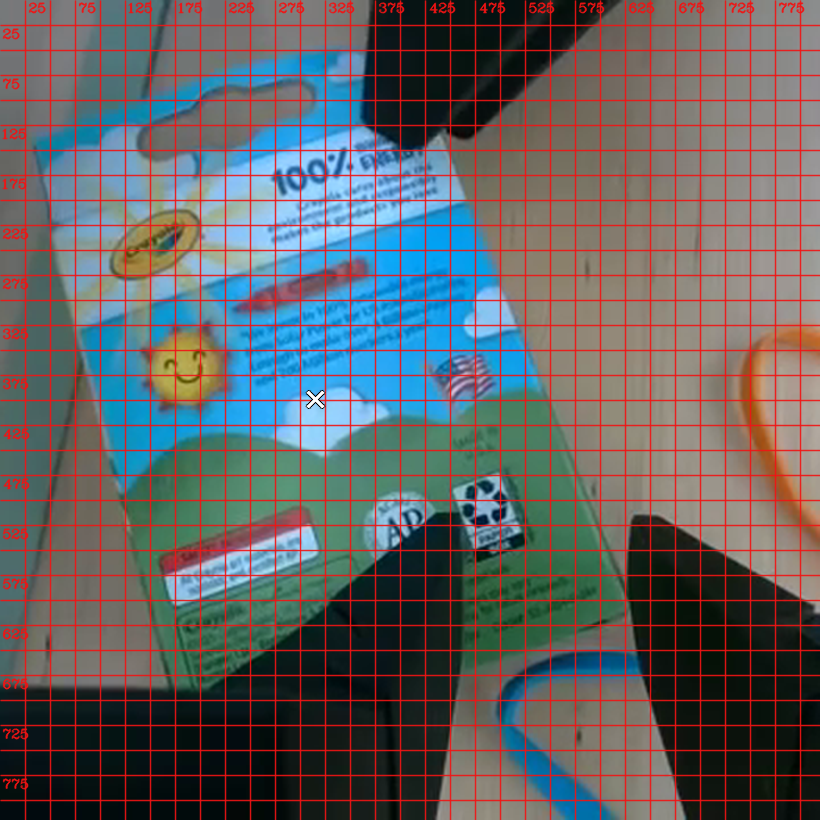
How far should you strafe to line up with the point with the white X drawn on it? 3.6cm left, more or less.
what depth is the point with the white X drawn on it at The depth is 12.1cm.
